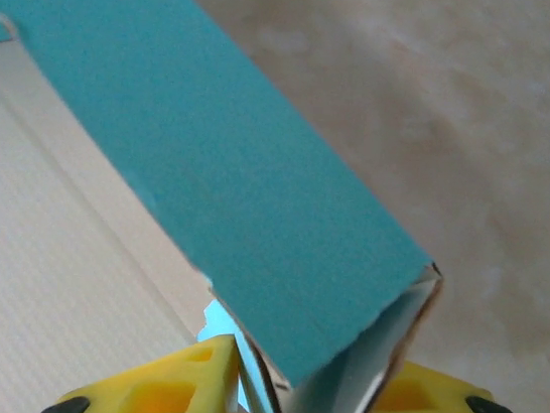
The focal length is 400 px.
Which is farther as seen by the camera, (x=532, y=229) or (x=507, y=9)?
(x=507, y=9)

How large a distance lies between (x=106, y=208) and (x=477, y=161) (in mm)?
184

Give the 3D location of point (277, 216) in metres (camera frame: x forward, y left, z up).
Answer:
(0.052, 0.000, -0.001)

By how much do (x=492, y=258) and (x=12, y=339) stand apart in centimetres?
21.8

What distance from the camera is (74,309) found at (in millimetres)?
169

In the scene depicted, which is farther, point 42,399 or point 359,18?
point 359,18

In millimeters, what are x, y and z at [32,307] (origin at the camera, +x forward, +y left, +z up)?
(167, 103, -43)

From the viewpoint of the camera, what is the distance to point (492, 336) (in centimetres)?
18.1

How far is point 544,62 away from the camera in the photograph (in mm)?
220

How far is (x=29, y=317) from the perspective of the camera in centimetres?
16.6

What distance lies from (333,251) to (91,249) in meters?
0.153

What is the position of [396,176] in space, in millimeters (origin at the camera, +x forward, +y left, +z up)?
(196, -60, 15)

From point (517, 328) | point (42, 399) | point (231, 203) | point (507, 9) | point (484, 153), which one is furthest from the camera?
point (507, 9)

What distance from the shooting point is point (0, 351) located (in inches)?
6.38

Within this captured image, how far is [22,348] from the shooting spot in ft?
0.535

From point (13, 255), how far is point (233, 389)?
13.9 cm

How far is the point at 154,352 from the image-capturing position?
0.167m

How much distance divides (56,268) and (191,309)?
0.062 metres

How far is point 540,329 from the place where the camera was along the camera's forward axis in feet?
0.601

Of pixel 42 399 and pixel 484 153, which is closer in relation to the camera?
pixel 42 399

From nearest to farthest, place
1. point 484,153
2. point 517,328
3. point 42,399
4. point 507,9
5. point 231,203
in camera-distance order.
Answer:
point 231,203 < point 42,399 < point 517,328 < point 484,153 < point 507,9

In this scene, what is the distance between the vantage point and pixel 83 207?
18.0cm

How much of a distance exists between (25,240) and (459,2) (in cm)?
25.9
